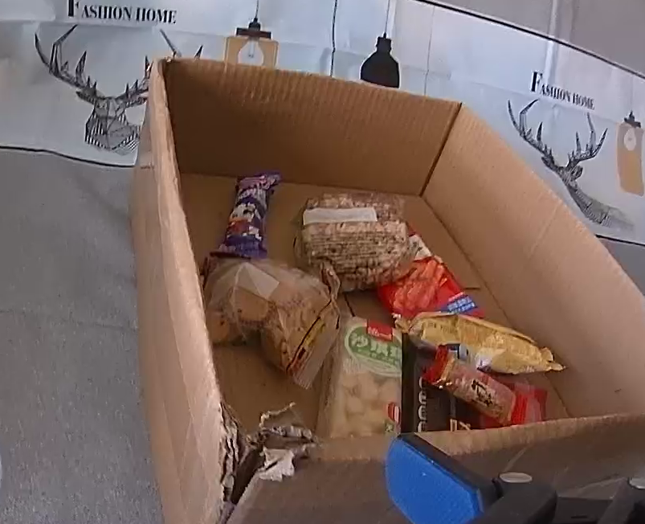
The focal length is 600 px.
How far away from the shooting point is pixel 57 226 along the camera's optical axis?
434 mm

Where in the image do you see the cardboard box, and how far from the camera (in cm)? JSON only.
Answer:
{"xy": [520, 240], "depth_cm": 46.2}

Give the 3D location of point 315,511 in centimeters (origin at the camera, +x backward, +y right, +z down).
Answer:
(-21.2, 0.0, 9.4)

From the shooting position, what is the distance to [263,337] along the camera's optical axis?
0.348m

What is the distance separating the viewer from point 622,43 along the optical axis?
0.835m

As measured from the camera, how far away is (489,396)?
34.7 centimetres

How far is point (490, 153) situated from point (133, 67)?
16.16 inches

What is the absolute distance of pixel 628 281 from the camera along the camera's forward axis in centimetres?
36.0

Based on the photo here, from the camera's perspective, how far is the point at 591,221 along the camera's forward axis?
751 mm

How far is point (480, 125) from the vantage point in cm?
51.2

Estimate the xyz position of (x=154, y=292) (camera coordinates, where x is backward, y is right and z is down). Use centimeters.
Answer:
(-31.3, -9.0, 1.7)

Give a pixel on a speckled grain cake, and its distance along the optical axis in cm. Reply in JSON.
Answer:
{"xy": [352, 236], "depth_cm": 43.4}

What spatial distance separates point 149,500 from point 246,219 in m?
0.211

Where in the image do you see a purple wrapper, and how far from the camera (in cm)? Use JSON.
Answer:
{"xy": [253, 216], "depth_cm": 42.8}

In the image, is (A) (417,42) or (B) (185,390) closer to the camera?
(B) (185,390)

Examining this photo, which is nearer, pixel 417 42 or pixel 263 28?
pixel 263 28

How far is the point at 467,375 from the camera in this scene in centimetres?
35.1

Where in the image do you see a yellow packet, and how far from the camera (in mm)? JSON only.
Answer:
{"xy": [484, 342], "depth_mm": 387}

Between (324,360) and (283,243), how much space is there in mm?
136

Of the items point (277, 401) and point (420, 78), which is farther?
point (420, 78)

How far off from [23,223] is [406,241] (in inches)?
11.59
